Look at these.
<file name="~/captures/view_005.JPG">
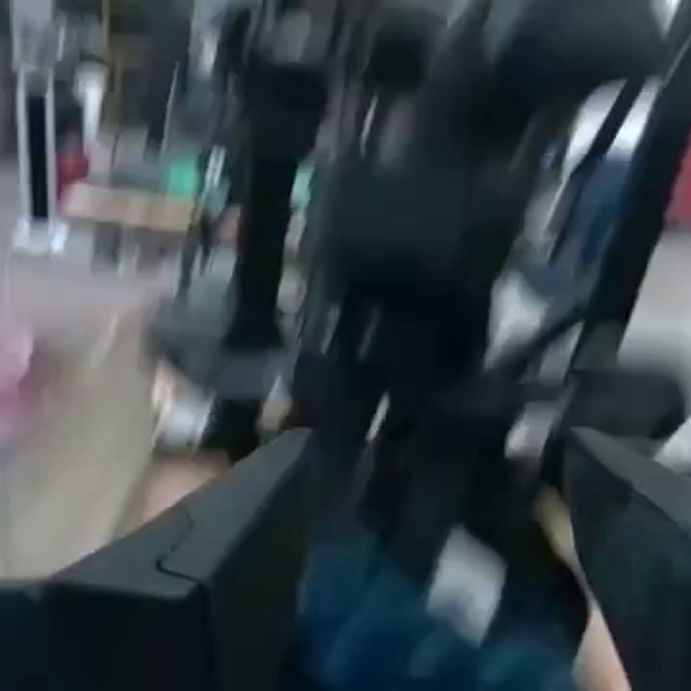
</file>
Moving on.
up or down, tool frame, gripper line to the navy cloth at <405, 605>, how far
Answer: Jog 0.086 meters down.
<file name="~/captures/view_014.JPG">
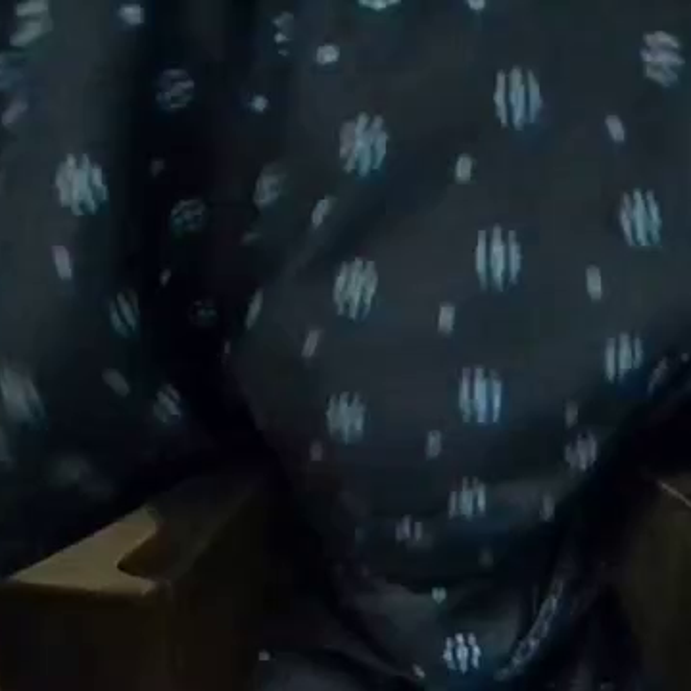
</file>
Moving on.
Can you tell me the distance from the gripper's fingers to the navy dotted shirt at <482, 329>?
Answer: My estimate: 0.040 meters.
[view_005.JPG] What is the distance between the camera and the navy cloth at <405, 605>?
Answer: Around 0.195 meters.
